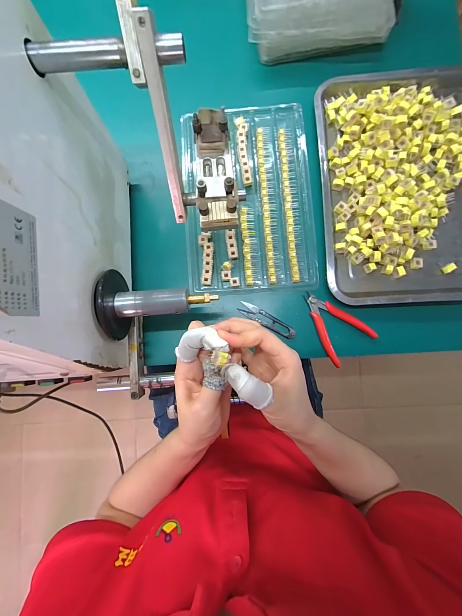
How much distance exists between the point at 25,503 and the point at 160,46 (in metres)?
1.572

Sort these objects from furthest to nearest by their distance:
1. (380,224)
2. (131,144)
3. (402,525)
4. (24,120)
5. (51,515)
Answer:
1. (51,515)
2. (131,144)
3. (380,224)
4. (402,525)
5. (24,120)

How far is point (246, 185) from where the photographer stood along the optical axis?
452 mm

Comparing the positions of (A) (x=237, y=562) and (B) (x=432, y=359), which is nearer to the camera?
(A) (x=237, y=562)

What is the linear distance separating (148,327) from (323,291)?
0.953ft

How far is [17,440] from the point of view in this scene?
110.0 centimetres

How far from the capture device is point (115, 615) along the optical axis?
19.4 cm

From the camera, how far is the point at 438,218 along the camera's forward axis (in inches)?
16.71

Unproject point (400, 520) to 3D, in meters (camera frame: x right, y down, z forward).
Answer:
(0.164, 0.206, 0.255)

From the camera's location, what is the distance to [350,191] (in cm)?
43.8

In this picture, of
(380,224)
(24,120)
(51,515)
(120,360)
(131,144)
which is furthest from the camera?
(51,515)

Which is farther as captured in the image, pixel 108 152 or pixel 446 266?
pixel 446 266

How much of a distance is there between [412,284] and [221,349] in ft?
1.302

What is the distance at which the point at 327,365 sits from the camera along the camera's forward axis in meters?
1.217

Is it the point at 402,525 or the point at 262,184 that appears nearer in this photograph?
the point at 402,525

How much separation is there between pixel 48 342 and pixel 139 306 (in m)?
0.111

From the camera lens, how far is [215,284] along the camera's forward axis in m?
0.440

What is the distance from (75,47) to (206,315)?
330 millimetres

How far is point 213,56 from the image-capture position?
1.547 ft

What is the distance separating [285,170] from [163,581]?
52.4 centimetres

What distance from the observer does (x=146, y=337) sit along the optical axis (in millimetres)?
430

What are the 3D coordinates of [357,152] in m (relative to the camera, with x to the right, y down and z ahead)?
(0.202, -0.248, 0.422)

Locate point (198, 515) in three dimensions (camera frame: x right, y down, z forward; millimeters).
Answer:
(-33, 205, 261)
